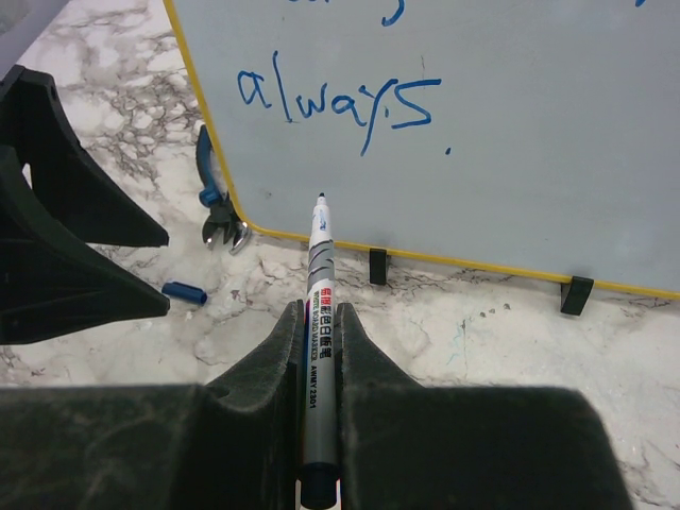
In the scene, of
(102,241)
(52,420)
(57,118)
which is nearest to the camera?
(52,420)

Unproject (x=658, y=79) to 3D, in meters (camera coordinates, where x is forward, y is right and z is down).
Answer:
(0.191, 0.147, -0.083)

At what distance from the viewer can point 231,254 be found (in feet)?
1.25

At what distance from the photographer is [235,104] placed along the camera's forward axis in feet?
0.92

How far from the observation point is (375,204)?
0.30 metres

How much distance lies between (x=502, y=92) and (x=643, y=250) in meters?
0.14

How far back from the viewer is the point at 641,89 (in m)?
0.20

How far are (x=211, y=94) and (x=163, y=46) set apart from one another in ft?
1.12

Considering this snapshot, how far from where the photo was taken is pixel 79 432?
0.107ft

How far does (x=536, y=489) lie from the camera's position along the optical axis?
30mm

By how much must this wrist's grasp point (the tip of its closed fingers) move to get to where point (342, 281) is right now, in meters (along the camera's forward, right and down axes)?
(0.199, 0.005, 0.000)

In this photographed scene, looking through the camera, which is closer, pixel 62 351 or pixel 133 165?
pixel 62 351

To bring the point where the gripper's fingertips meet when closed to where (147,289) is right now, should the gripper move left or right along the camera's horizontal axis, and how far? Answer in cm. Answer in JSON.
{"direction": "left", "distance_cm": 10.3}

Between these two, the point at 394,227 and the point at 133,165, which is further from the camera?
the point at 133,165

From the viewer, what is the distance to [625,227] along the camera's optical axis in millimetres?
247

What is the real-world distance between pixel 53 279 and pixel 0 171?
0.06 metres

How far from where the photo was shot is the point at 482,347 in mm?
302

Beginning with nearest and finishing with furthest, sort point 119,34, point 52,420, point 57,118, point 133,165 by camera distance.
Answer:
point 52,420, point 57,118, point 133,165, point 119,34

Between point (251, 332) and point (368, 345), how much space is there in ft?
0.85

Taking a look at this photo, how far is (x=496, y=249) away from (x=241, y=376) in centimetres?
24.4

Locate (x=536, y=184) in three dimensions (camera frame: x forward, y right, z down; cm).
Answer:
(24.7, 11.5, -4.4)

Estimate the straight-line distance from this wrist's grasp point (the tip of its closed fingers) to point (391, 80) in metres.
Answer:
0.15

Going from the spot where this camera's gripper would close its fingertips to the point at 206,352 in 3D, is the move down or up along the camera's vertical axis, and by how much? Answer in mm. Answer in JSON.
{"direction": "down", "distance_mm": 59}

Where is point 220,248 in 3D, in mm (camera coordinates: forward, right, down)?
(388, -115, -9)

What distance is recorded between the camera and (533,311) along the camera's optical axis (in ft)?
1.00

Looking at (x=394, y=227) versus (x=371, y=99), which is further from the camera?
(x=394, y=227)

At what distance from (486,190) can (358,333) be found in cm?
18.2
